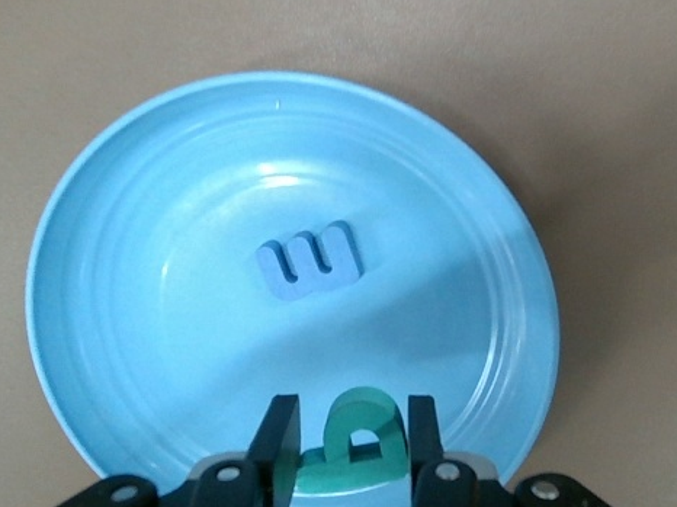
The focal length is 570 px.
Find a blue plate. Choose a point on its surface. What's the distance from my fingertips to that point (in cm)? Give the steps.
Where the fingertips would meet: pixel (351, 427), depth ~ 16.4 cm
Blue plate: pixel (167, 327), depth ~ 22.9 cm
Ahead = object depth - fingertip depth = 22.9 - 16.4 = 6.5 cm
Right of the fingertips ~ -7.9 cm
Down from the fingertips ~ -1.6 cm
Total distance = sqrt(ahead**2 + right**2 + down**2) = sqrt(6.5**2 + (-7.9)**2 + (-1.6)**2) = 10.4 cm
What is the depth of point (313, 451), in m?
0.153
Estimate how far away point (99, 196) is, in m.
0.208
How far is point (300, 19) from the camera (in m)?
0.204
